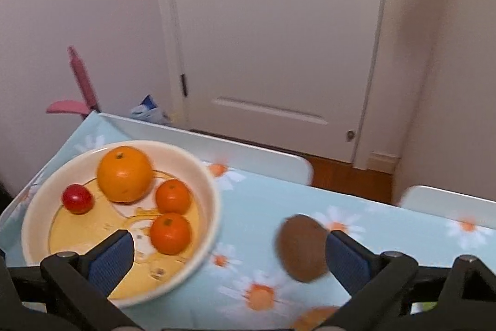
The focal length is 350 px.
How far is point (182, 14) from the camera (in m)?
1.257
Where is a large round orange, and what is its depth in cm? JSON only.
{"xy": [125, 170], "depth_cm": 33.1}
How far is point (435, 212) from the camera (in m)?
0.316
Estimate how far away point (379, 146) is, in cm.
131.6
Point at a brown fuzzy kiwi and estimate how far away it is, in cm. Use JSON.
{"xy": [301, 237], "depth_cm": 28.6}
